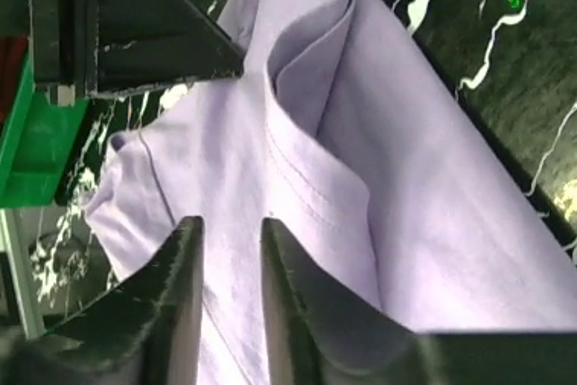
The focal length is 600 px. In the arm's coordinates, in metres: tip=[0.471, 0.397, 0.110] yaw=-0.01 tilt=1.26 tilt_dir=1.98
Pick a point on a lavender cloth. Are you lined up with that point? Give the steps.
Lavender cloth: at (338, 139)
Going straight down, the gripper lands at: (433, 234)
Offset right in the picture ≈ -0.040 m
Offset up in the picture ≈ 0.040 m
Picture right, in the arm's axes = (cos(yaw), sin(yaw)) = (cos(-0.01), sin(-0.01)) = (1.000, -0.010)
Picture up, in the arm's axes = (-sin(yaw), cos(yaw)) = (0.010, 1.000)
Move = offset right * picture right + offset up * picture up = -0.040 * (1.000, -0.010) + 0.040 * (0.010, 1.000) = (-0.040, 0.040) m
Goal = tip + move = (0.471, 0.397) + (-0.040, 0.040) = (0.431, 0.437) m
Distance to move = sqrt((-0.040)^2 + 0.040^2) = 0.057 m
Lined up (within 0.02 m)? 0.057 >= 0.02, so no
